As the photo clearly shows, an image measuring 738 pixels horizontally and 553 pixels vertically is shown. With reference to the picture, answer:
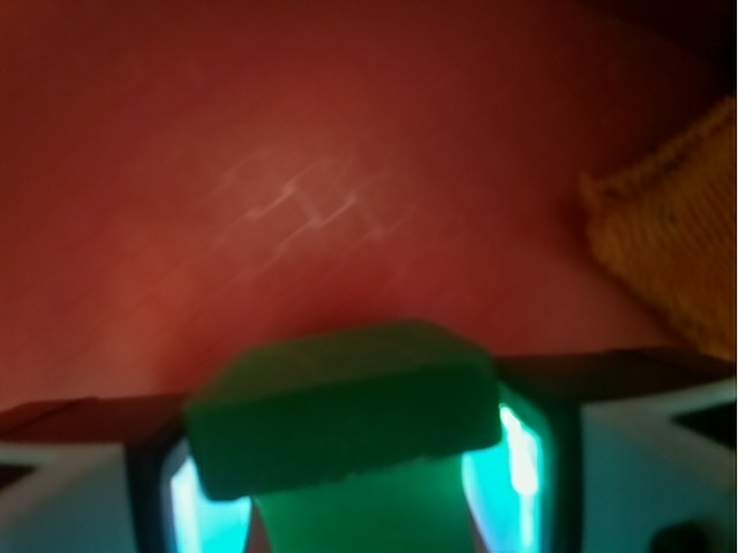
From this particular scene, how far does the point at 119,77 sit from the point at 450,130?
67mm

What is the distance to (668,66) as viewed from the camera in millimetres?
78

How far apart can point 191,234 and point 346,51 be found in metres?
0.048

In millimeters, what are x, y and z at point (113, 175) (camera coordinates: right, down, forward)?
(-47, -21, 73)

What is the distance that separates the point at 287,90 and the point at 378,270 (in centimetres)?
4.0

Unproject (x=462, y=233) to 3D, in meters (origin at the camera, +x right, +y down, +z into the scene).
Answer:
(0.023, -0.010, 0.077)

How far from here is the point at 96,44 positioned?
0.072m

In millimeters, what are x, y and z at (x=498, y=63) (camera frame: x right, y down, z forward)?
(31, -45, 76)

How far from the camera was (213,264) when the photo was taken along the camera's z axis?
0.245ft

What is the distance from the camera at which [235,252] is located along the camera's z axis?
0.246 ft

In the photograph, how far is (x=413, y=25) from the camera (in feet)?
0.245

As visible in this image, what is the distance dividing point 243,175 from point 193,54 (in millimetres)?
27

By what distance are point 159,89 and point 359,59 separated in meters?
0.040

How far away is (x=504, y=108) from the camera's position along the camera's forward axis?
76mm

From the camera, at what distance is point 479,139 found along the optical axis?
0.076 meters

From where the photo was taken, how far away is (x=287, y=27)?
7.4cm

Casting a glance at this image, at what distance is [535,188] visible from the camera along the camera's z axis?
0.077m

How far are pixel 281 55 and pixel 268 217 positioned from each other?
3.2 centimetres
